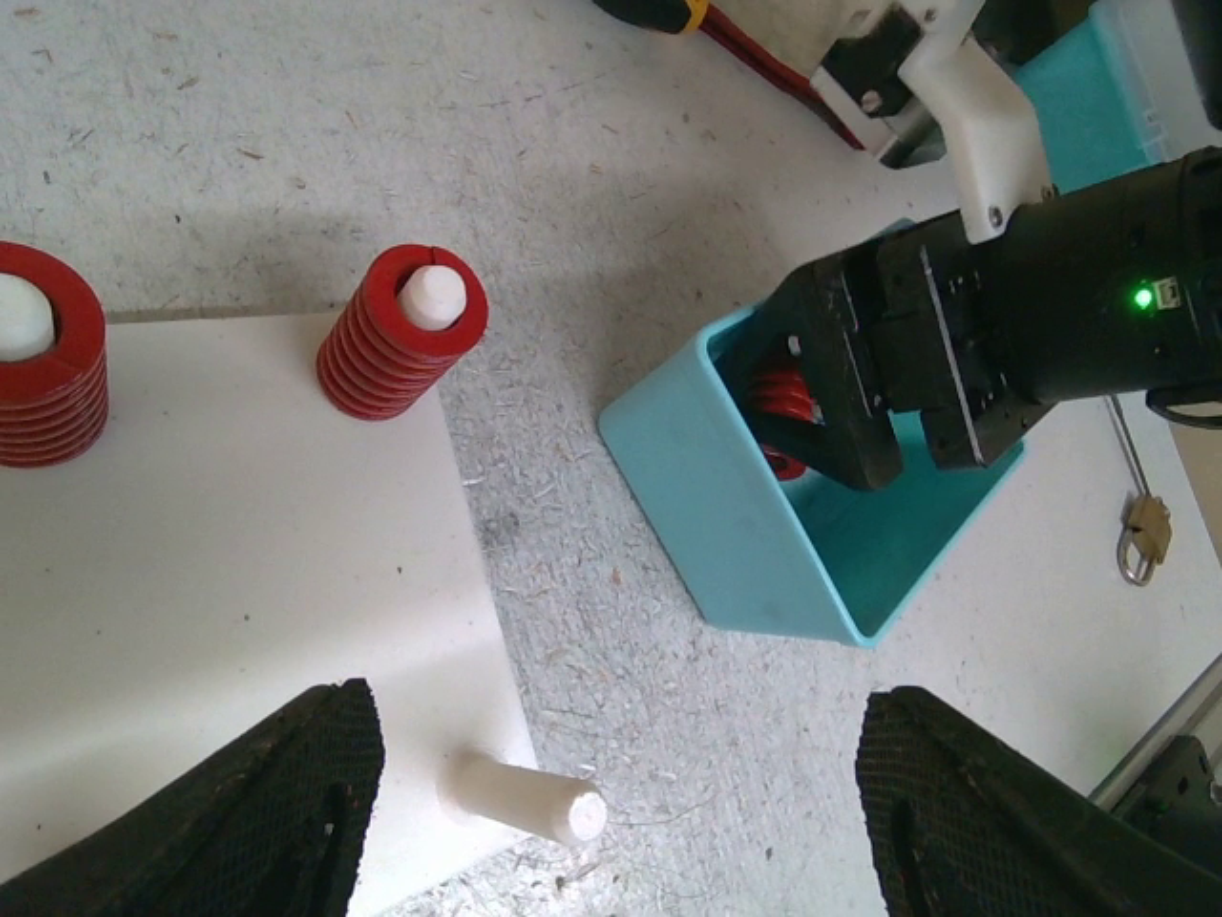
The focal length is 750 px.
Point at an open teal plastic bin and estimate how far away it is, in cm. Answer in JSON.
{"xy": [736, 554], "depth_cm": 24.6}
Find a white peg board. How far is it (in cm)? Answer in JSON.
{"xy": [249, 554], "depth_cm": 18.6}
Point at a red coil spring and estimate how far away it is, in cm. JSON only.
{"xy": [778, 407], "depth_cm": 24.3}
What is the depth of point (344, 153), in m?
0.244
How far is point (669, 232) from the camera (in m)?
0.320
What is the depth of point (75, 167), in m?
0.199
